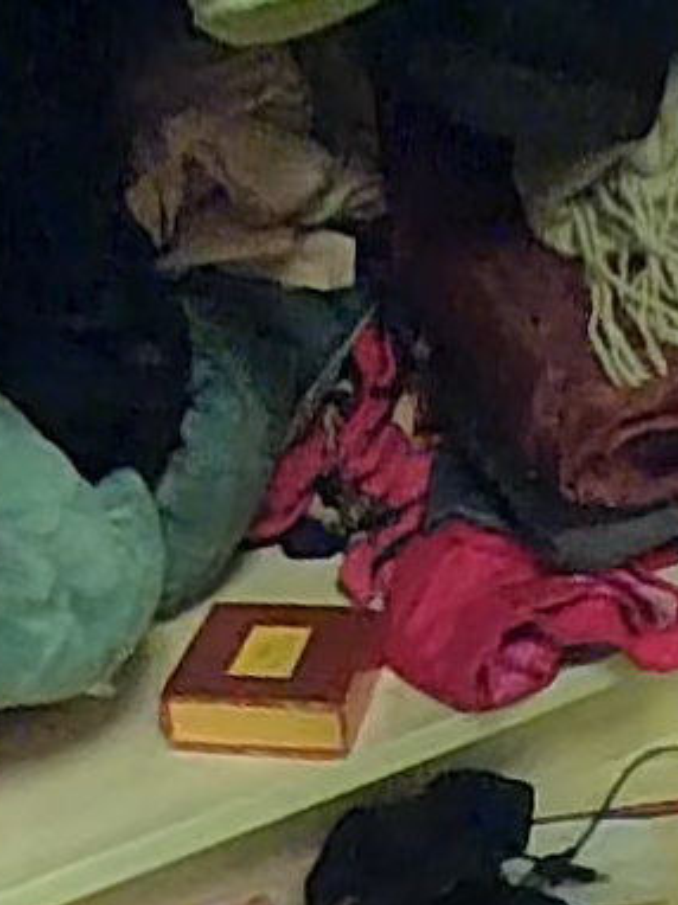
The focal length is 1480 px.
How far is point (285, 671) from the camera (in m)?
0.64
